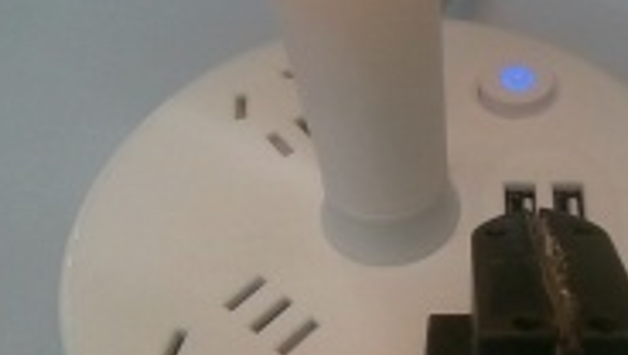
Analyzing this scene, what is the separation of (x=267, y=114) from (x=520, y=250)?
0.249ft

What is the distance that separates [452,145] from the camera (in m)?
0.14

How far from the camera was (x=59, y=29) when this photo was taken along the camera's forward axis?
0.792 ft

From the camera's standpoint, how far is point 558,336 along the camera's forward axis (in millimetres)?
73

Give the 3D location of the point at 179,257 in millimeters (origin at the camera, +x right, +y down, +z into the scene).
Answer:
(-22, 14, 134)

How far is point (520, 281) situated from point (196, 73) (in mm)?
150

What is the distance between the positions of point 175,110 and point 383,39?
0.07m

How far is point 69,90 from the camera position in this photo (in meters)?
0.22

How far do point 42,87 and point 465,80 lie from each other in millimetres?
125

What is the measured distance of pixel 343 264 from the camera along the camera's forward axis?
0.13 metres

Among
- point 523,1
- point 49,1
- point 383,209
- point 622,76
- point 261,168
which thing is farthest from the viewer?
point 49,1

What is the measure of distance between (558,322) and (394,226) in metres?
0.05

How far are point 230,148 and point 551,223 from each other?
7.1cm

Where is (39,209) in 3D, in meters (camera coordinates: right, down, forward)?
(-0.063, 0.008, 0.190)

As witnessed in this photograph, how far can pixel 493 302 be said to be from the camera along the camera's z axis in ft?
0.26

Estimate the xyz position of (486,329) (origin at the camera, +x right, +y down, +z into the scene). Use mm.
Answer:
(18, 16, 75)

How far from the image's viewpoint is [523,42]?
16.1 cm

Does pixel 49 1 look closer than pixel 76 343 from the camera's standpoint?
No

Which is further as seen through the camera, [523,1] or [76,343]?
[523,1]

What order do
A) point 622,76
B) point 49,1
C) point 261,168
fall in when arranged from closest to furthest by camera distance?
1. point 261,168
2. point 622,76
3. point 49,1

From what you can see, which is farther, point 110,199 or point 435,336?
point 110,199

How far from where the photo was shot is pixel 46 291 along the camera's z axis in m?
0.17

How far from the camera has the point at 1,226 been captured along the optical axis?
18.9 cm
